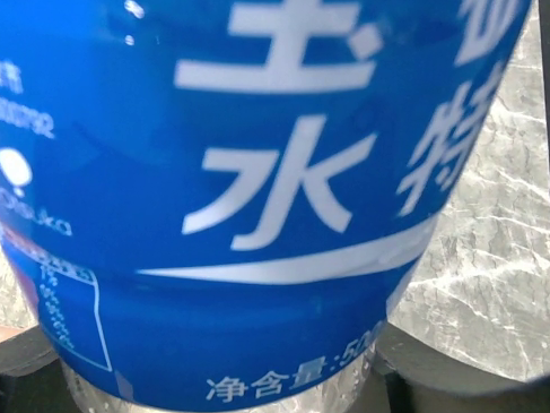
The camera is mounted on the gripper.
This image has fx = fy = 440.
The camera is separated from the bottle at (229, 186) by 5 cm.
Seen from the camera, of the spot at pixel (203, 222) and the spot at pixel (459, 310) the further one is the spot at pixel (459, 310).
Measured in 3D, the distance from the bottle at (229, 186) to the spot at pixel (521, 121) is 30 cm.
